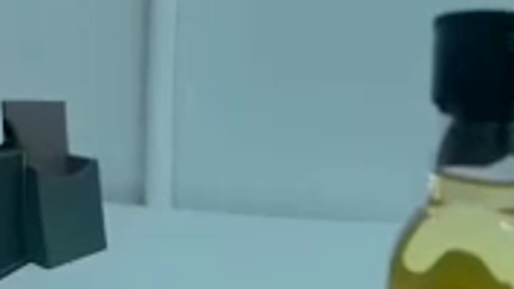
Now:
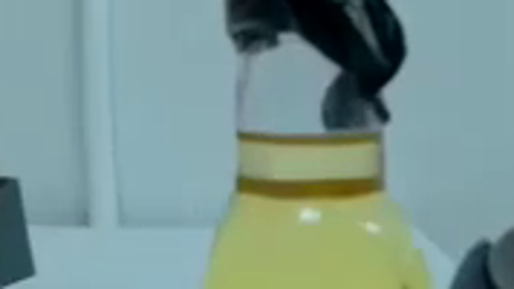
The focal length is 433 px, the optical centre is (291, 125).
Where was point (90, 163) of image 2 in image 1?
[150, 145]
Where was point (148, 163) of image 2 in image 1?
[204, 148]
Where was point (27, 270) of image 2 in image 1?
[100, 244]
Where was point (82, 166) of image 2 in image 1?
[140, 147]
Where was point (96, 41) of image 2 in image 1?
[162, 31]
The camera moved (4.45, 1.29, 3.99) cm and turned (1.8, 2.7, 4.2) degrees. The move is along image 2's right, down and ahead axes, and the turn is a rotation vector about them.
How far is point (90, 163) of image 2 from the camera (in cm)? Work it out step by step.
Same point in image 1: (150, 145)
Lens distortion: too large to triangulate
Estimated depth ≈ 56.8 cm
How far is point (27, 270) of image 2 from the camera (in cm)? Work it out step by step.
Same point in image 1: (100, 244)
Lens distortion: too large to triangulate
Estimated depth ≈ 37.3 cm
